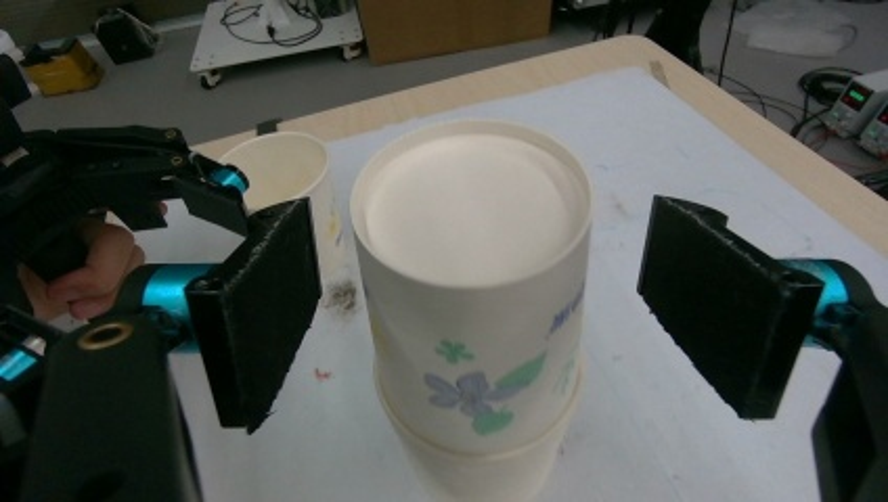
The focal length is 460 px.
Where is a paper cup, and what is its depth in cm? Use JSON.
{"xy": [472, 193], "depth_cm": 10.6}
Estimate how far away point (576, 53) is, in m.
0.525
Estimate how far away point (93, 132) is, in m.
0.208
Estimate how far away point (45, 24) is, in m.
2.074
